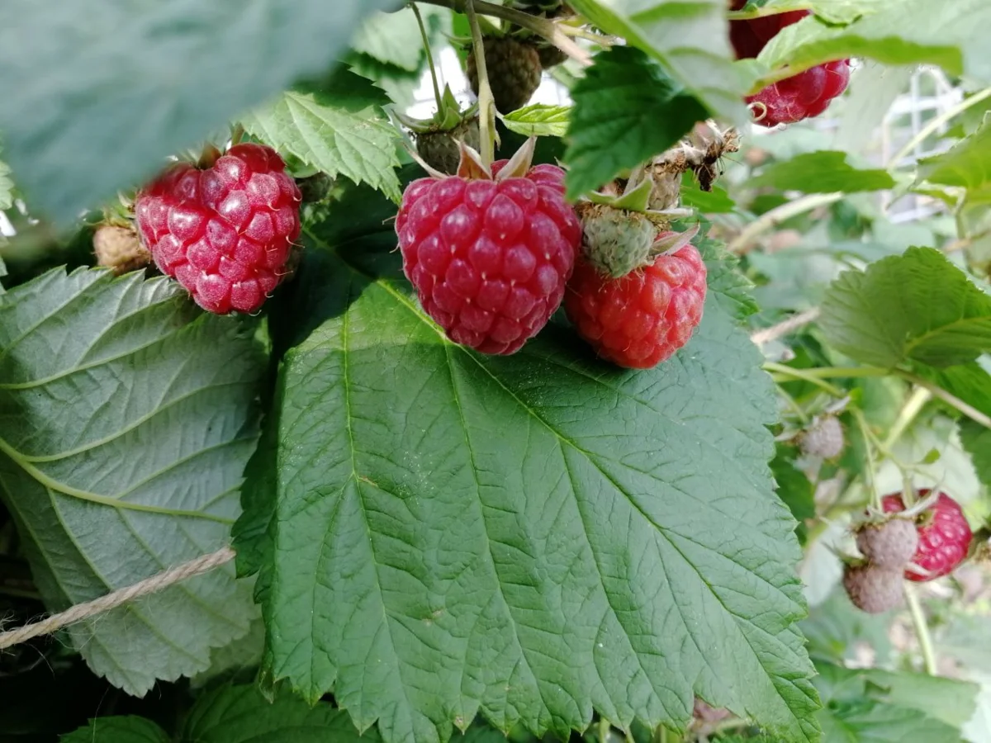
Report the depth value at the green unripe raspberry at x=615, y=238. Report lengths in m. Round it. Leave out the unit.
0.13
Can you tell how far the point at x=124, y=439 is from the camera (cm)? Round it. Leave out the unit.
16
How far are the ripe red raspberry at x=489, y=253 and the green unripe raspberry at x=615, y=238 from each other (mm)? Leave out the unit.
15
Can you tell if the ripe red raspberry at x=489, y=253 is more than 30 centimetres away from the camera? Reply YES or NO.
NO
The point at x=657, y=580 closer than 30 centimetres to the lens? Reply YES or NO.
YES
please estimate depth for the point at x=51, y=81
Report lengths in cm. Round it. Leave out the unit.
9
